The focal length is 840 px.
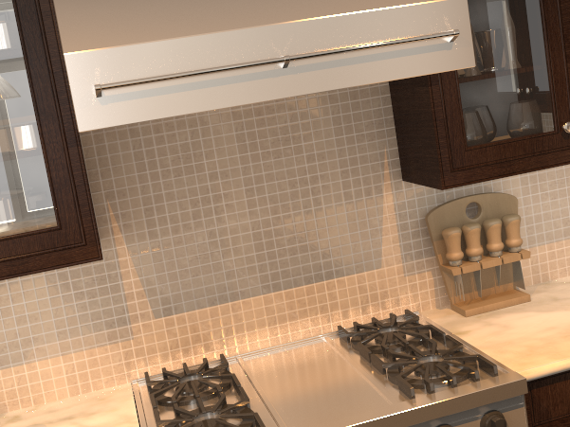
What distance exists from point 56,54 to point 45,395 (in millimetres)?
994

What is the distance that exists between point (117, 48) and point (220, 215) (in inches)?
31.8

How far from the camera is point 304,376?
7.52 feet

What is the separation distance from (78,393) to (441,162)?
4.03 ft

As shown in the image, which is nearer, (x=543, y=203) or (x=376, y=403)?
(x=376, y=403)

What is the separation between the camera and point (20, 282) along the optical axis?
7.76 feet

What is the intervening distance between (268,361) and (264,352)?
0.08 meters

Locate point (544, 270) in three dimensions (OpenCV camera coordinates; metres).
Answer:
(0.86, 0.19, 2.76)

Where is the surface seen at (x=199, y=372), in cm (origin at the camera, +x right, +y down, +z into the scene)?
(-24, 45, 242)

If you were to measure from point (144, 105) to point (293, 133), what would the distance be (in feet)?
2.54

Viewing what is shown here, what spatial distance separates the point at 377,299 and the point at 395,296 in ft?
0.19

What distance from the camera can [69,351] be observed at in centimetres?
242

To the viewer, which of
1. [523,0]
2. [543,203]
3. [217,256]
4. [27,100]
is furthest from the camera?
[543,203]

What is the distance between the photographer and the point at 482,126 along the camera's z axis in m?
2.33

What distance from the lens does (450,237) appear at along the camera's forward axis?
253 cm

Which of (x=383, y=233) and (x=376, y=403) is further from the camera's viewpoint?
(x=383, y=233)

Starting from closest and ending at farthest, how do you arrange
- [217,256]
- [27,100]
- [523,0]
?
[27,100] < [523,0] < [217,256]

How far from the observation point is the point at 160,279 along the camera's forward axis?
2460 mm

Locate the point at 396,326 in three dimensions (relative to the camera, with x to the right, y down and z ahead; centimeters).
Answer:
(34, 34, 254)

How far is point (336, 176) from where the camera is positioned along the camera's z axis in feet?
8.36

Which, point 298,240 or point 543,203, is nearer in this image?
point 298,240

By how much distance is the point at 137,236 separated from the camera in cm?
243

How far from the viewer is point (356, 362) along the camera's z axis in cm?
233
